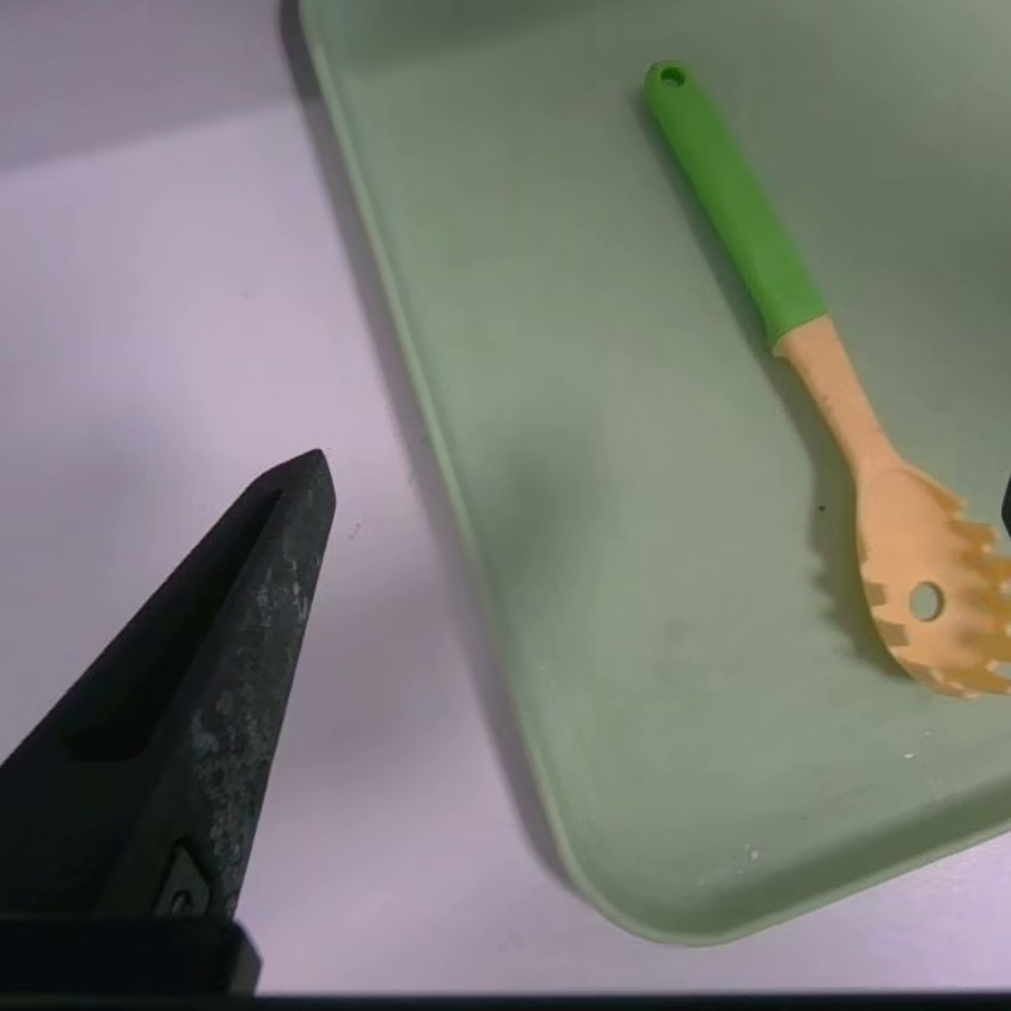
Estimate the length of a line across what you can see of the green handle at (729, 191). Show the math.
Real size ≈ 7.5 cm
Endpoints: (664, 62), (797, 325)
Apparent size = √((797 - 664)² + (325 - 62)²) = 295 px
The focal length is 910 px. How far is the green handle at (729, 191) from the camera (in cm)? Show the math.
Depth = focal length · real size / apparent size = 910 · 7.5 / 295 = 23.1 cm
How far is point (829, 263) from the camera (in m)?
0.235
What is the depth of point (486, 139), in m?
0.227
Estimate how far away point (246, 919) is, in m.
0.203
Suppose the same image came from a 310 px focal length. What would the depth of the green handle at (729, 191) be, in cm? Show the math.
Depth = focal length · real size / apparent size = 310 · 7.5 / 295 = 7.9 cm
